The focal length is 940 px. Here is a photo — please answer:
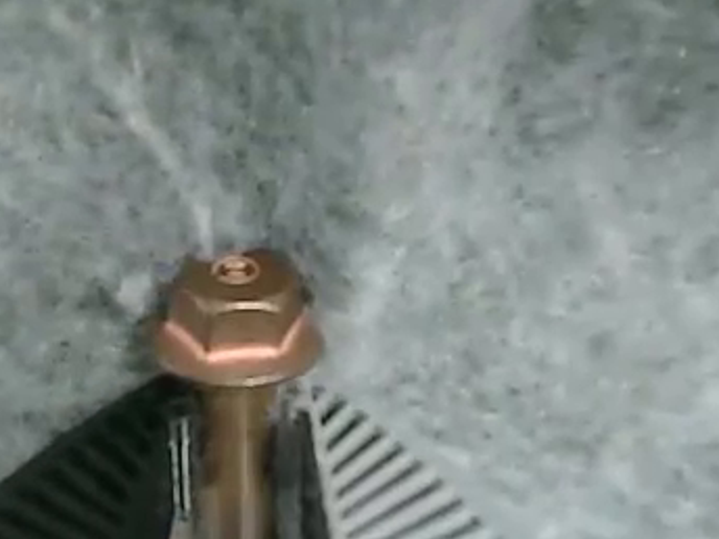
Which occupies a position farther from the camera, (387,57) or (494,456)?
(494,456)

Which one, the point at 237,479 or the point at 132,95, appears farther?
the point at 237,479

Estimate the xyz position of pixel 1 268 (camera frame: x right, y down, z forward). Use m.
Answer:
(-0.038, 0.000, 0.098)

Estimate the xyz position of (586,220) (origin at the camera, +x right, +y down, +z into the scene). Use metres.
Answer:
(0.023, -0.005, 0.097)

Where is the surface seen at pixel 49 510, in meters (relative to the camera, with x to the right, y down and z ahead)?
(-0.031, 0.024, 0.094)

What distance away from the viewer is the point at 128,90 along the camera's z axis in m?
0.090

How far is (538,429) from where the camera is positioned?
0.108 m

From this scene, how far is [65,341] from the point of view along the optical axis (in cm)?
10.2

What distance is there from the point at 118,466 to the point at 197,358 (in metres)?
0.015

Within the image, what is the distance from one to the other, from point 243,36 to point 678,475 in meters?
0.069

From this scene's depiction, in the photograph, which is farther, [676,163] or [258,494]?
[258,494]

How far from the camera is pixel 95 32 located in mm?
87

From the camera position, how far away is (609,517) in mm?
114

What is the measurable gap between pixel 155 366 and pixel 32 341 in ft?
0.046

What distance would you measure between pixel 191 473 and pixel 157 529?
0.011 m

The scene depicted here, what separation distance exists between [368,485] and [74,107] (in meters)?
0.048

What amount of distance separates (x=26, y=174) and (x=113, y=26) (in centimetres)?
1.9

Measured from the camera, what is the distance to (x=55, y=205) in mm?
95

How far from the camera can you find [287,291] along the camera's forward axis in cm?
10.0

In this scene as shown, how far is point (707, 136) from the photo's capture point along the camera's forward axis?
0.094m

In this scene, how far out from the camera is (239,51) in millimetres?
88
